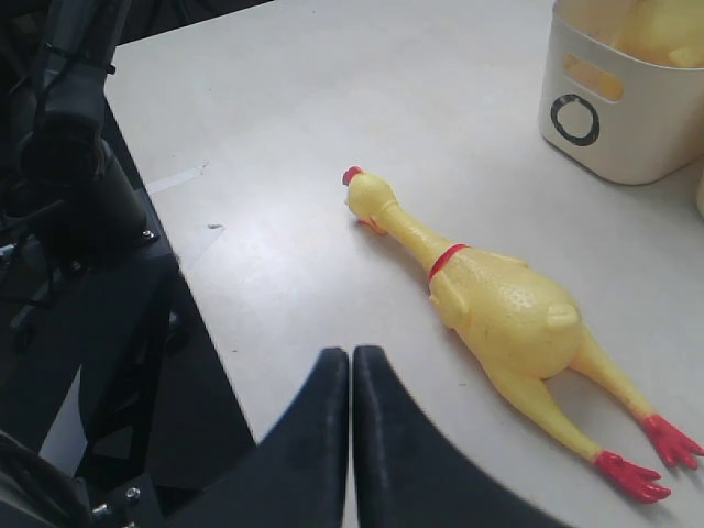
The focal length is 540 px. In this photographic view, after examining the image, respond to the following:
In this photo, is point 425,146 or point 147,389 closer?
point 147,389

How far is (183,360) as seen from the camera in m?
0.554

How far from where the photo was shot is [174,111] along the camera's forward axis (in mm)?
736

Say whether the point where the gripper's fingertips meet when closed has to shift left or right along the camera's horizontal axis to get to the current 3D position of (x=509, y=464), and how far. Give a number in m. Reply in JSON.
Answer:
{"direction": "right", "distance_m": 0.115}

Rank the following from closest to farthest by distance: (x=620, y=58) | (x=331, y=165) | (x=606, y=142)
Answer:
(x=620, y=58), (x=606, y=142), (x=331, y=165)

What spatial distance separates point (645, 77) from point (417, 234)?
0.240 m

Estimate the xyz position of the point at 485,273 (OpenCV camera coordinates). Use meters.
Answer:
(0.108, 0.025, 0.433)

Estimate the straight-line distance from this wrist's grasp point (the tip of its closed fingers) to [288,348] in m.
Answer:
0.360

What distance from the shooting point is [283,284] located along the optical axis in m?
0.519

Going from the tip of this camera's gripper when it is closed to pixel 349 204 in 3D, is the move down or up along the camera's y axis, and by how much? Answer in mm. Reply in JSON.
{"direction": "up", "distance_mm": 71}

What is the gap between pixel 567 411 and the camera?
1.361ft

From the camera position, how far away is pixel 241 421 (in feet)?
1.482

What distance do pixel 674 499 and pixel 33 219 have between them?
0.534 m

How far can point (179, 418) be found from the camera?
0.535 m

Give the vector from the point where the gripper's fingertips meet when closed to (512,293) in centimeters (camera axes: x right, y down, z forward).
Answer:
(12.2, 0.7, 28.8)

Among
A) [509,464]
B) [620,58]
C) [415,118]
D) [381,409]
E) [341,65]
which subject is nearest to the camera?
[381,409]

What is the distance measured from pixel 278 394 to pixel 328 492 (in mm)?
392

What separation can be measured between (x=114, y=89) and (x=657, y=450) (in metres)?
0.775

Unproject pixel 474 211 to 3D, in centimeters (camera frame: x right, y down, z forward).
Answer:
(13.0, -3.1, 56.8)

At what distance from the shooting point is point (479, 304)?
418 mm

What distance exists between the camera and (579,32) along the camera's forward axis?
51.6cm

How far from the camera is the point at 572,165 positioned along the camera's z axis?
604 mm

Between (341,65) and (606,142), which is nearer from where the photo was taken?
(606,142)

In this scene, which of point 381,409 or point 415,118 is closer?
point 381,409

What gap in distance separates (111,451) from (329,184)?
0.356m

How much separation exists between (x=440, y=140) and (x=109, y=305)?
40.6cm

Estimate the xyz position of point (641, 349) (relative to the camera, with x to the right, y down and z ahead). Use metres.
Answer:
(0.238, 0.088, 0.447)
